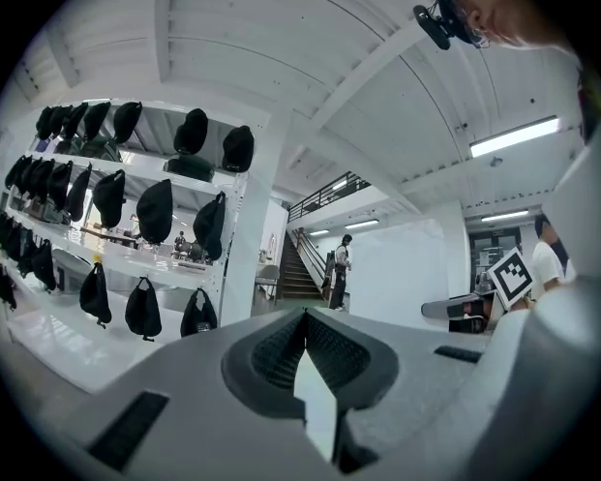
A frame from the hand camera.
1. the spot at x=228, y=136 or the spot at x=255, y=195 nearer to camera
spot at x=228, y=136
2. Find the real distance, not the image one, between the spot at x=369, y=337 and the spot at x=228, y=136. Use millimetres. Just the number.
792
3. What's the range from the camera to the spot at x=214, y=273 (millimetres)? Just the number.
556
4. From where this photo was taken, how far away is the spot at x=250, y=293 (millimetres)? Just the number.
1060
